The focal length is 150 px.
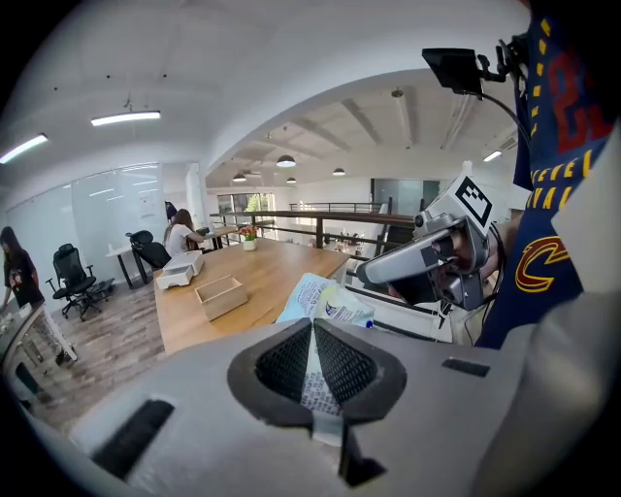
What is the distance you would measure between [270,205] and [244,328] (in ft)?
24.219

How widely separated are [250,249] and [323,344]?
1.121 metres

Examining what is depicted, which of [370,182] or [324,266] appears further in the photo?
[370,182]

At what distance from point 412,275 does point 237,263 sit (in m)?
0.939

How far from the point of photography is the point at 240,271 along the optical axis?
2.512ft

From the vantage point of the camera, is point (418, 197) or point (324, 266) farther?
point (418, 197)

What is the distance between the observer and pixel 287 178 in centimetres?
704.1

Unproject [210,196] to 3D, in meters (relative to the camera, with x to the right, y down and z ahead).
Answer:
(-4.245, -2.147, 5.306)

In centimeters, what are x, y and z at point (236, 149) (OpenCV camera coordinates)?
(-136.7, -181.1, 222.9)

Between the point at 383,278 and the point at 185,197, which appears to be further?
the point at 185,197

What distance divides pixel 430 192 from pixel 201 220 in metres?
8.078

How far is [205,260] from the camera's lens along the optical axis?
927 mm

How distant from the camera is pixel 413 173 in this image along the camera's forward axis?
4.639m

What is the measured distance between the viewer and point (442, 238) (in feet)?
0.401

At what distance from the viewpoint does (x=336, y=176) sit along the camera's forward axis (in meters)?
6.251

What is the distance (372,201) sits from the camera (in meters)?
6.084

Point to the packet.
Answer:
(325, 303)

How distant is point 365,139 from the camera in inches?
189.17
